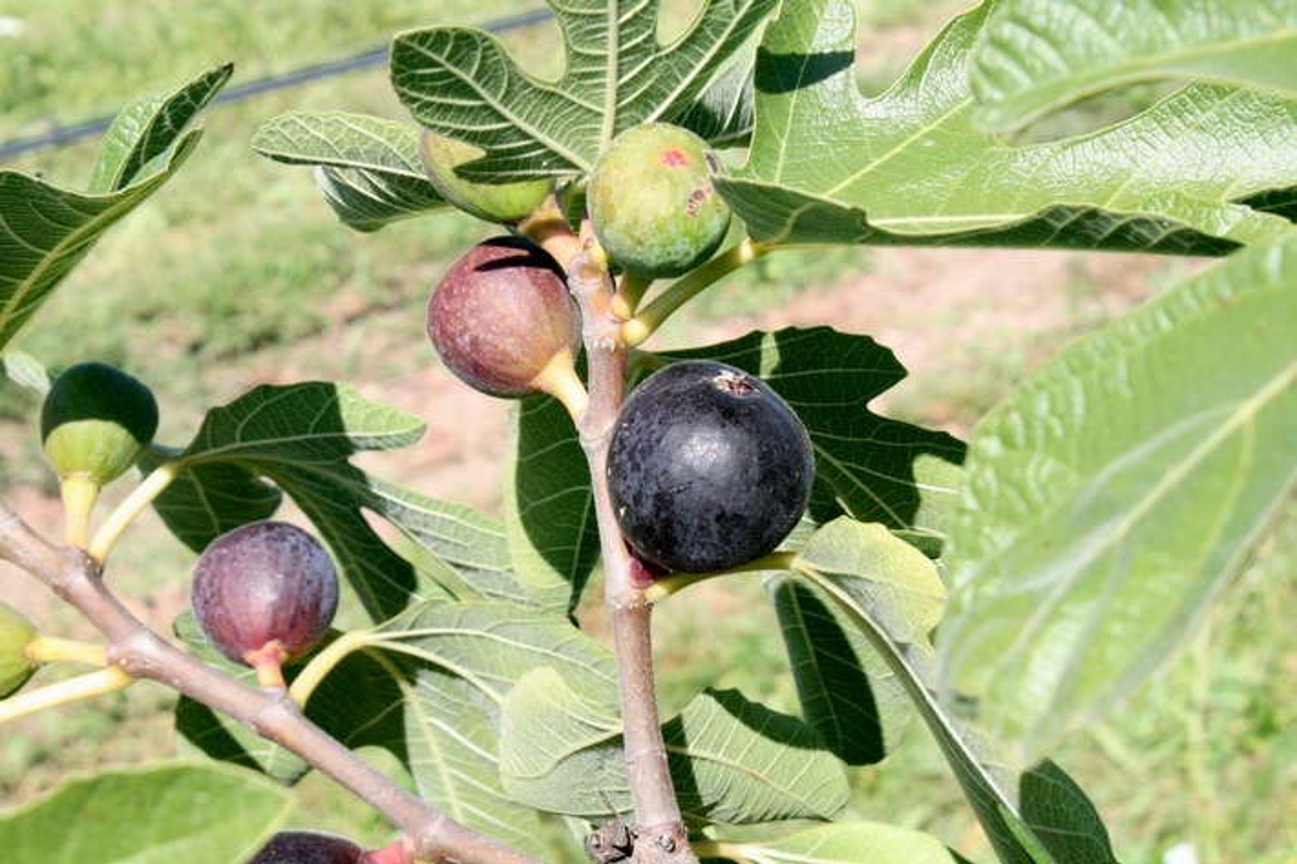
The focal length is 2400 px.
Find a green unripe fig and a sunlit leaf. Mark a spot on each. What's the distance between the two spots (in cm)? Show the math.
Green unripe fig: pixel (656, 201), depth ≈ 52.4 cm
Sunlit leaf: pixel (355, 165), depth ≈ 57.6 cm
Offset in the image plane ≈ 7.3 cm
Depth offset = 57.6 - 52.4 = 5.2 cm
Straight-line distance = sqrt(offset in the image plane^2 + depth offset^2) = sqrt(7.3^2 + 5.2^2) = 9.0 cm
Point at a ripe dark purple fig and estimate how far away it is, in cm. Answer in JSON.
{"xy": [707, 468], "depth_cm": 51.8}
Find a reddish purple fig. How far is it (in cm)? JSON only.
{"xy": [505, 318], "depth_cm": 56.8}
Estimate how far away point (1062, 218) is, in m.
0.46
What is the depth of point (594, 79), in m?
0.55
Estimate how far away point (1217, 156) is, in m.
0.54
